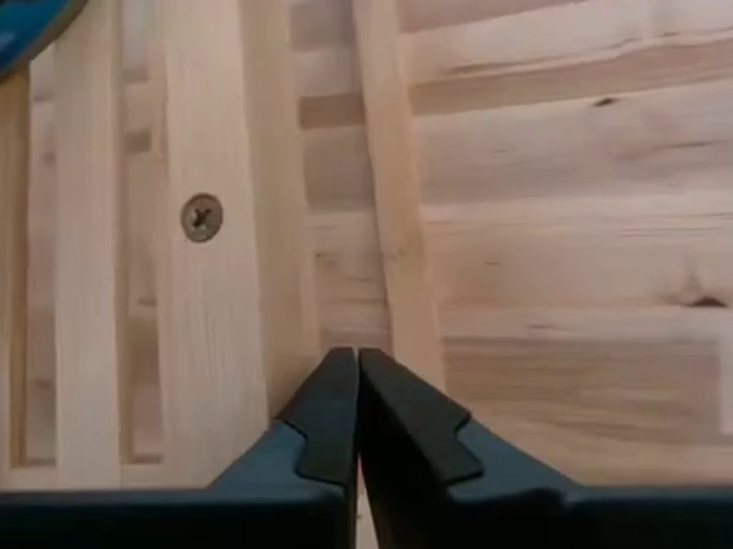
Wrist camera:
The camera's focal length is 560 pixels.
Distance of the surface at [433, 56] from the lens in centimeters? Answer in a sentence. -> That's 26.9 cm.
does the surface at [557, 247] sit further than 17 cm away from the lens -> Yes.
Determine the distance from the surface at [574, 6] to the surface at [540, 441]. Use centimeters. Tell me briefly. -> 18.7 cm
Give me the depth of the surface at [576, 368]. Use centimeters. Tell me briefly. -> About 23.2 cm.
Tell me the distance from the viewpoint to the surface at [574, 6]. Use centimeters. Tell me briefly. -> 25.3 cm from the camera.
